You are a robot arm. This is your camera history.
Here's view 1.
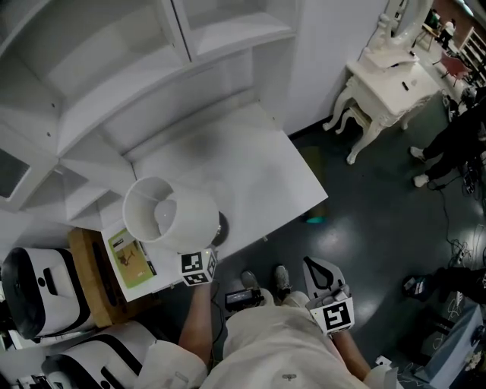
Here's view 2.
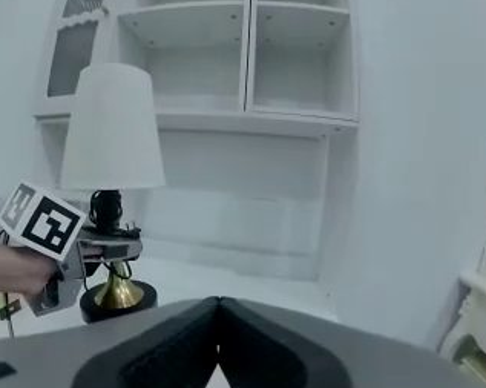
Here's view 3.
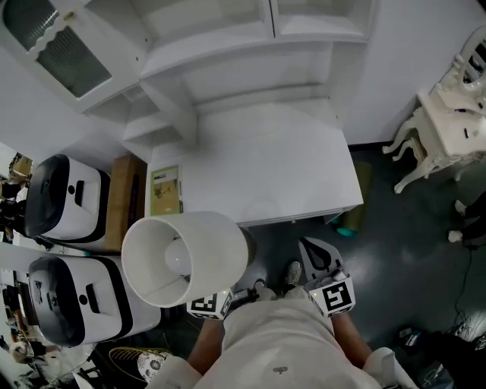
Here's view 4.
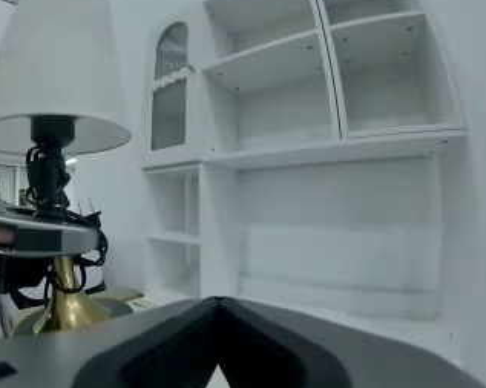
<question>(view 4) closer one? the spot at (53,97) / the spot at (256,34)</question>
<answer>the spot at (53,97)</answer>
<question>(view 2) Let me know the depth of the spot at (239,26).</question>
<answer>63.5 centimetres</answer>
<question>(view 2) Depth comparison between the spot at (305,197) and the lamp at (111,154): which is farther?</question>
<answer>the spot at (305,197)</answer>
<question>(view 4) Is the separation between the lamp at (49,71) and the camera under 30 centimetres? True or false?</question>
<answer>true</answer>
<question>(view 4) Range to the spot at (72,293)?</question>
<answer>18.0 centimetres</answer>
